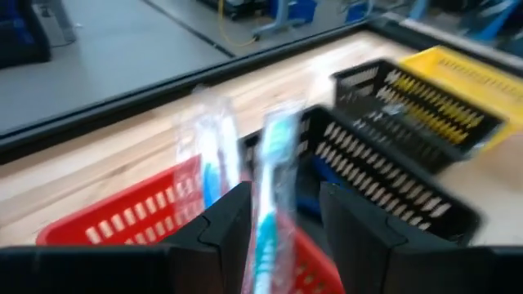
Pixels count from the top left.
From the fingertips, the distance to the black slotted bin seen at 374,171 comes to 146 mm.
